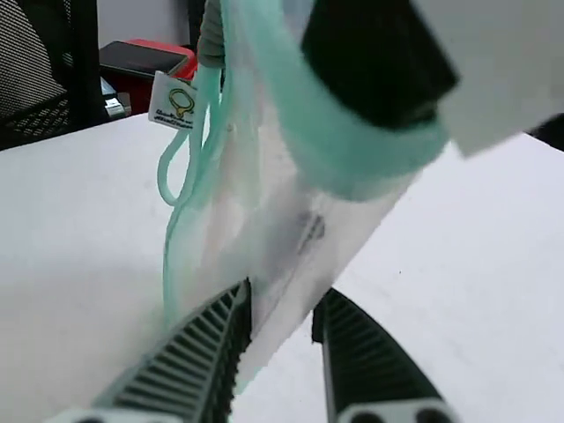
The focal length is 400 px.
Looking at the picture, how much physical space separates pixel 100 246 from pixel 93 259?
0.54 inches

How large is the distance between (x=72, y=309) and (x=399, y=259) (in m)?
0.252

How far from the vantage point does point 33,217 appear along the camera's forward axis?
0.335 metres

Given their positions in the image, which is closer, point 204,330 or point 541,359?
point 204,330

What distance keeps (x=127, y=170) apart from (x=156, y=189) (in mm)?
41

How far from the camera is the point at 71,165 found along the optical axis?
15.36 inches

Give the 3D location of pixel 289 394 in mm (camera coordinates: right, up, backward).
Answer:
(4, -111, -245)

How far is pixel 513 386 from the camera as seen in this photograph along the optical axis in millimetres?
271

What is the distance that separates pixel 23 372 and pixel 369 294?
0.236 meters

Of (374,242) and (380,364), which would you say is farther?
(374,242)

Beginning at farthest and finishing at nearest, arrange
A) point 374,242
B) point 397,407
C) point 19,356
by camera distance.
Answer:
point 374,242 → point 19,356 → point 397,407

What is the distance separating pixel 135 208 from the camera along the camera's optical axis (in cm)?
35.2

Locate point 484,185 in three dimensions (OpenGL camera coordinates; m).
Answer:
(0.220, 0.031, -0.436)

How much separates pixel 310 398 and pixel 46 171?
0.316 metres

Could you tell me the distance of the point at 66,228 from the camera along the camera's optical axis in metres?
0.328

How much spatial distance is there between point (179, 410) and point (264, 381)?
0.180 meters

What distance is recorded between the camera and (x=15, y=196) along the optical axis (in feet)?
1.154

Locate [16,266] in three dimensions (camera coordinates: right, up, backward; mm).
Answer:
(-198, -39, -297)

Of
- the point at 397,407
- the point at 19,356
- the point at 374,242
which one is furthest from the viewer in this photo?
the point at 374,242

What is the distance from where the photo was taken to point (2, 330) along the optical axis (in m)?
0.259

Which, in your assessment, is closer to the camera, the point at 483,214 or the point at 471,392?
the point at 471,392

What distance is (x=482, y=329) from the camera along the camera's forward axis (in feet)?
0.979

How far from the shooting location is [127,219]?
34.0 cm
